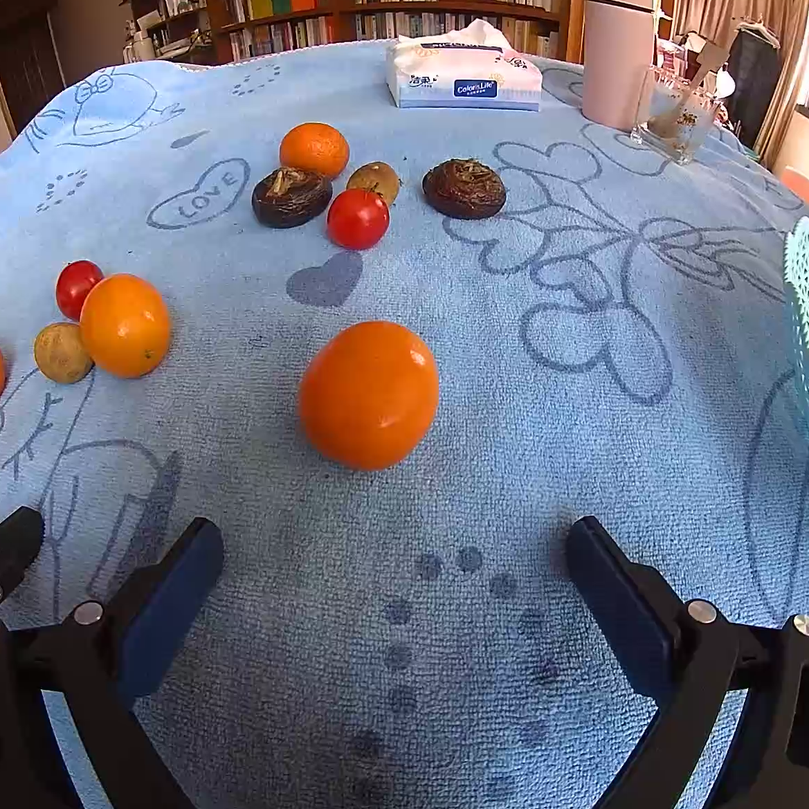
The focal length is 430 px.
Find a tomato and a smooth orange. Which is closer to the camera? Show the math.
Tomato: at (358, 221), depth ≈ 16.7 cm
Smooth orange: at (369, 392), depth ≈ 10.5 cm
Depths: 10.5 < 16.7
Closer to the camera: smooth orange
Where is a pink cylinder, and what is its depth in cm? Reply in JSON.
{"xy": [615, 74], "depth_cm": 24.3}
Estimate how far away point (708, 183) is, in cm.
22.9
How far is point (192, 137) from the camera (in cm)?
28.2
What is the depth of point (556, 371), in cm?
13.8
